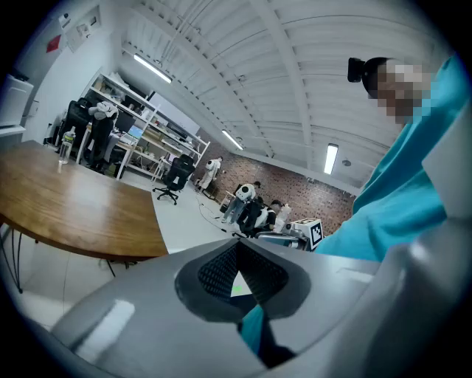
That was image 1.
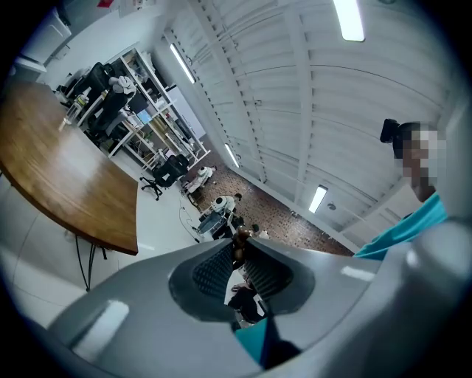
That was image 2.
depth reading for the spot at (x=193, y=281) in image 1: 0.051 m.
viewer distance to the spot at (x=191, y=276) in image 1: 0.054 m.
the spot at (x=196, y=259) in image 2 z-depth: 0.061 m.
